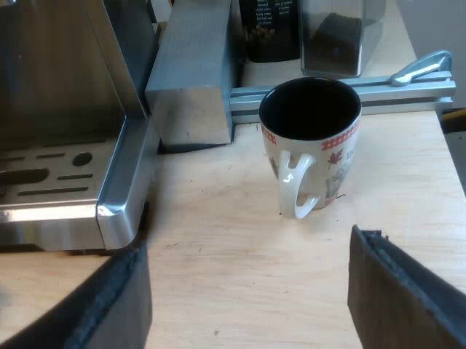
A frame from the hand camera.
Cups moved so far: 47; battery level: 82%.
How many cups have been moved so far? So far, 47 cups have been moved.
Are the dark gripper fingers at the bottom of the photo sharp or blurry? The dark gripper fingers look blurry.
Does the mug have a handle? Yes, the mug has a handle.
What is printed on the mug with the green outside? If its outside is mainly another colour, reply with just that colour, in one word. White
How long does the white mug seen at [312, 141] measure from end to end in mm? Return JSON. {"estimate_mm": 117}
